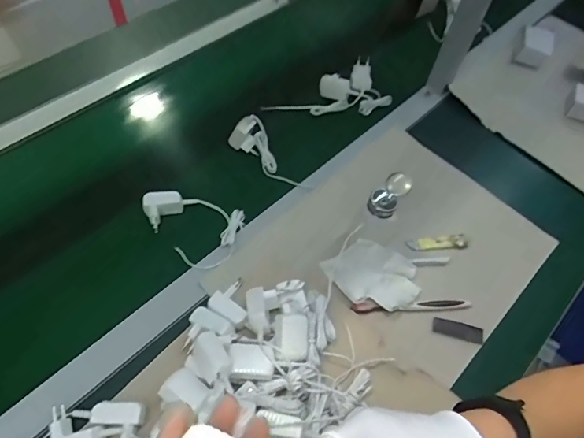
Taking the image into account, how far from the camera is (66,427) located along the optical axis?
51.6cm

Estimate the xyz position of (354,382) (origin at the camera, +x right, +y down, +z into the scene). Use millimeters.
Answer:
(84, 219, 588)

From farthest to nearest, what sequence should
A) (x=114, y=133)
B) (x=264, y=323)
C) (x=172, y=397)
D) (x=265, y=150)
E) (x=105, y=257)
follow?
1. (x=114, y=133)
2. (x=265, y=150)
3. (x=105, y=257)
4. (x=264, y=323)
5. (x=172, y=397)

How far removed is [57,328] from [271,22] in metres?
0.89

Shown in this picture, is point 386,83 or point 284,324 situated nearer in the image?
point 284,324

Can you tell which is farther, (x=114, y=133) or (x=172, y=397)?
(x=114, y=133)

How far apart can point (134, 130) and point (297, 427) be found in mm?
667

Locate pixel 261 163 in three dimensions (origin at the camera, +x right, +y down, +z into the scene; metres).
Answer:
(-0.055, -0.101, 0.795)

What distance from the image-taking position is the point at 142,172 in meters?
0.92

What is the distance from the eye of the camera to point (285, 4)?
1090 mm

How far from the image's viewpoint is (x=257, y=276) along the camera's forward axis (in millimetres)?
676

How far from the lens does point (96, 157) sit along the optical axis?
0.87 m

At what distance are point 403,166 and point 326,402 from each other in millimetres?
541

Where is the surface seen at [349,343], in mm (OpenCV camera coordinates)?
(82, 176, 618)

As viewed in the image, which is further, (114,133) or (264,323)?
(114,133)

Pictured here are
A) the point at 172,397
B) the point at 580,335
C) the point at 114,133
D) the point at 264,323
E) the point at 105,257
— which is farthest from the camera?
the point at 580,335

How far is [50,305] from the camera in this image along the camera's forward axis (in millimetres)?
622

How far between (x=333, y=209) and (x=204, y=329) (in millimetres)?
308

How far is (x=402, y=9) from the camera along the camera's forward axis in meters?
0.97

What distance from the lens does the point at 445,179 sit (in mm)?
872

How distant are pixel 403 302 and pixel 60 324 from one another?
495mm

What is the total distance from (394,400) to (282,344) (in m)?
0.17

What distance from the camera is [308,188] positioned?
0.77 meters
